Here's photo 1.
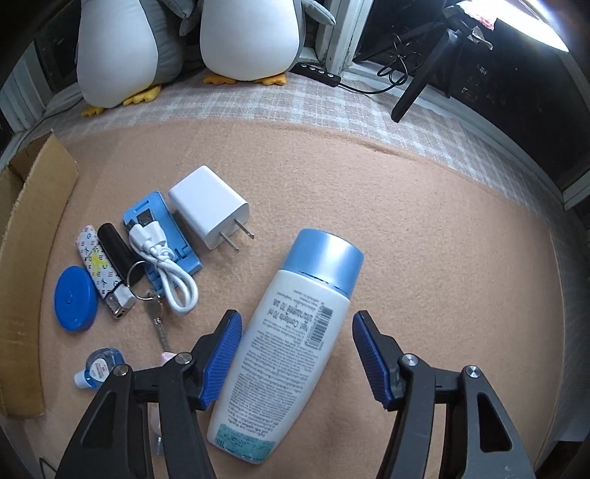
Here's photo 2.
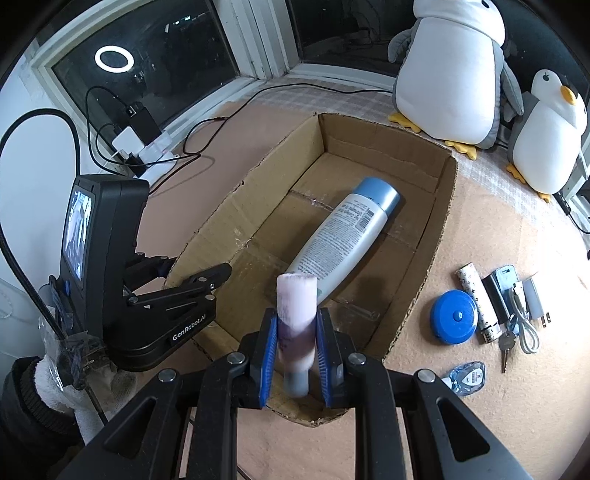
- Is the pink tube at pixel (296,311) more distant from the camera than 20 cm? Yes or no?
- no
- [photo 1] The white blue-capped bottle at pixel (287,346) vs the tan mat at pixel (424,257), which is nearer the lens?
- the white blue-capped bottle
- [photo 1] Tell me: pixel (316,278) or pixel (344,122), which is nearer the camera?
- pixel (316,278)
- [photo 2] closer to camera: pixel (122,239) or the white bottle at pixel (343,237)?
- pixel (122,239)
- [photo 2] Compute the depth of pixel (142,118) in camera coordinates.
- about 27.8 cm
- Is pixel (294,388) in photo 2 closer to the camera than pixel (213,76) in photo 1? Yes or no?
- yes
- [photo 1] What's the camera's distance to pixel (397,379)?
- about 6.6 cm
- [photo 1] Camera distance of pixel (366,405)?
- about 12.2 cm
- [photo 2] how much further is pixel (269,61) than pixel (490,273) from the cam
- about 23.4 cm
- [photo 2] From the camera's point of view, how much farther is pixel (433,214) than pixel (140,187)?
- about 10.8 cm
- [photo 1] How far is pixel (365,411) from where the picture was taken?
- about 12.1 cm
